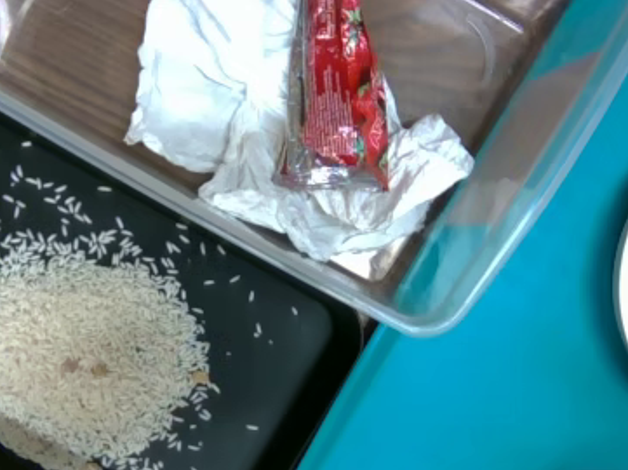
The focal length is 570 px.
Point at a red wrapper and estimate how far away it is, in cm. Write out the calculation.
Position in the image: (338, 138)
Opposite edges: (289, 93), (385, 93)
Span in the image = 385 - 289 = 96 px
Real span ≈ 4.5 cm
Depth = focal length * real span / span in the image = 570 * 4.5 / 96 = 26.7 cm
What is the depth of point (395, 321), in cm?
23.3
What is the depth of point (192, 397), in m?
0.329
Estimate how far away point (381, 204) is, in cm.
27.5
